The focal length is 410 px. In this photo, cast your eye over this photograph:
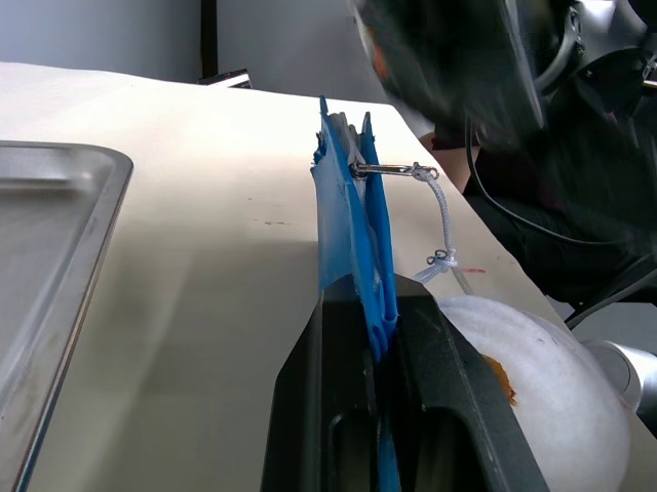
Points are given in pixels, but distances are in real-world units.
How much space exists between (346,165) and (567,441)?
0.401 feet

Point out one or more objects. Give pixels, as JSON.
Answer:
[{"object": "knotted white cord", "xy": [445, 222]}]

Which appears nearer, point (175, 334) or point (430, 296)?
point (430, 296)

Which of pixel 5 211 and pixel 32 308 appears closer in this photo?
pixel 32 308

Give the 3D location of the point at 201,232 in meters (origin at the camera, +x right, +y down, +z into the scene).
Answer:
(-0.078, -0.009, 0.241)

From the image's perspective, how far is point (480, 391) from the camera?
6.1 centimetres

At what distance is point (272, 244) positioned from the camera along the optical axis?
237 mm

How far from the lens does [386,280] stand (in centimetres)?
7.6

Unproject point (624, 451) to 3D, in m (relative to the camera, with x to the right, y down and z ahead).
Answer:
(0.105, 0.073, 0.143)

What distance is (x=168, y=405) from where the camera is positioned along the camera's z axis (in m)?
0.138

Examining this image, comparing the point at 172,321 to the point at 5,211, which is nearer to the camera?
the point at 172,321

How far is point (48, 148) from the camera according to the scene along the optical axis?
10.60 inches

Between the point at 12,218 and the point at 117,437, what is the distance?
0.179 m

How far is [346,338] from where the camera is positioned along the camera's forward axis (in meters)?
0.065

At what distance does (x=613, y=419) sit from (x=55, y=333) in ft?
0.692

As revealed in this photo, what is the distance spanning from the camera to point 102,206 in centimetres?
22.7

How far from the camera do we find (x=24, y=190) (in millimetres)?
265

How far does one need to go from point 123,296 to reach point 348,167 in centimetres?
13.2
